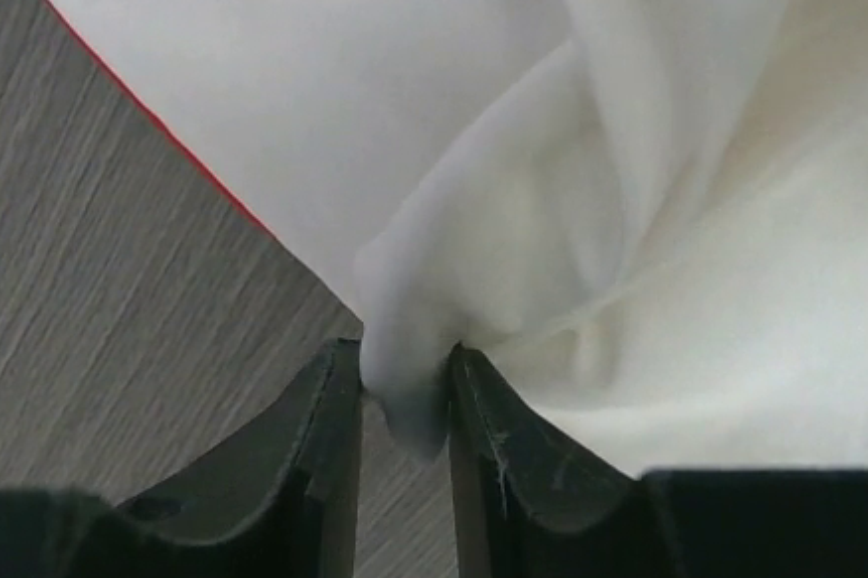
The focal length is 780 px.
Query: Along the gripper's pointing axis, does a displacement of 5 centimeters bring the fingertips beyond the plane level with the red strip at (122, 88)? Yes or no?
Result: No.
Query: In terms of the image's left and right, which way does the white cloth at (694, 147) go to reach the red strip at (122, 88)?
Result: left
